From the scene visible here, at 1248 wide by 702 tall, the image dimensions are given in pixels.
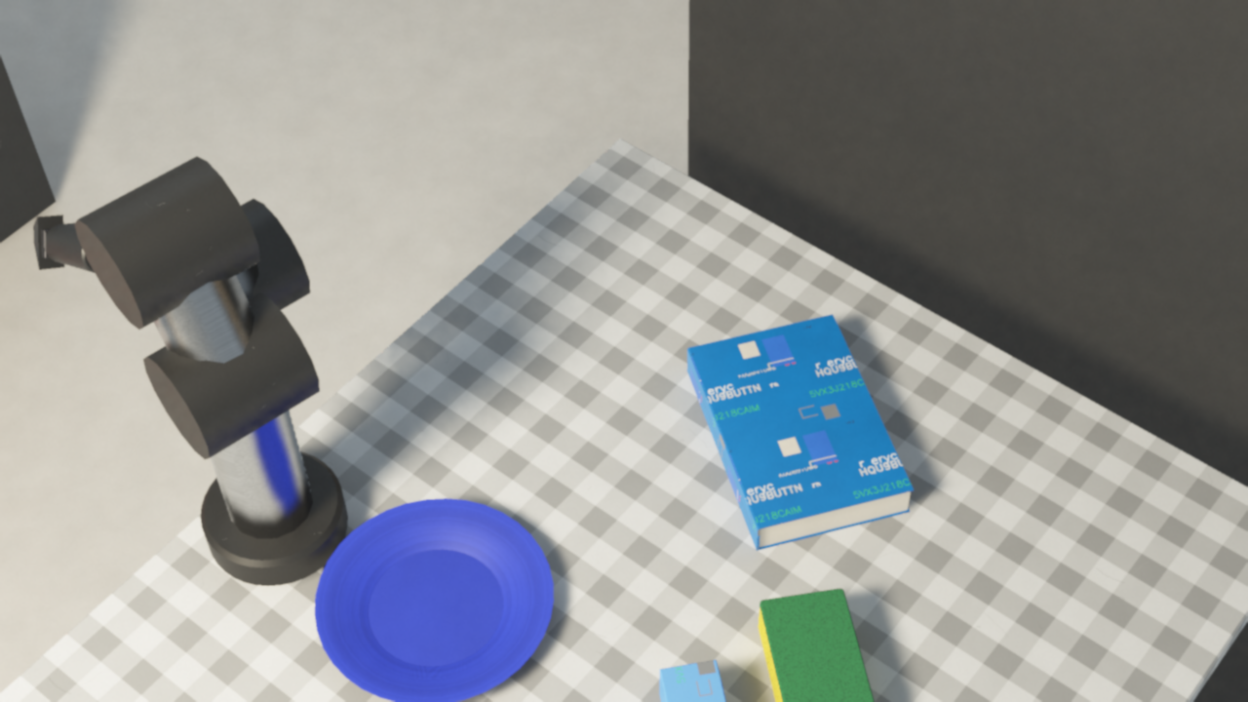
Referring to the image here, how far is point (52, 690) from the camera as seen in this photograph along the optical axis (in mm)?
1394

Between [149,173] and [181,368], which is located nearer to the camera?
[181,368]

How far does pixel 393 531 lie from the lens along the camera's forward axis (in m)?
1.461

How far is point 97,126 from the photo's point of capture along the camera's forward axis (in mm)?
2724

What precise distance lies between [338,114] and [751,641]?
152.9 cm

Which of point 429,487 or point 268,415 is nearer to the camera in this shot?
point 268,415

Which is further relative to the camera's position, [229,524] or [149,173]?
[149,173]

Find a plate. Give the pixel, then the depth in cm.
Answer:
(434,601), 143.1 cm

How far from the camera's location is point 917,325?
5.243 feet

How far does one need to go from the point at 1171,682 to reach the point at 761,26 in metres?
0.694

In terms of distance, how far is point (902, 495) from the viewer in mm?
1459

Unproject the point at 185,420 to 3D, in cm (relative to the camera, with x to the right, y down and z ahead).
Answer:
(-30.8, 4.9, 130.2)

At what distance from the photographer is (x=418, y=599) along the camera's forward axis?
143.2cm

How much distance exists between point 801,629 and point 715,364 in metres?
0.263

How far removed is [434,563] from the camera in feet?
4.766

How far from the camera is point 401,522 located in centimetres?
146.5

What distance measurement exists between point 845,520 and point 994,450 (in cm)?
14.7

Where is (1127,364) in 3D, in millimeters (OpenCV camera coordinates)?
(455, 12, 1672)
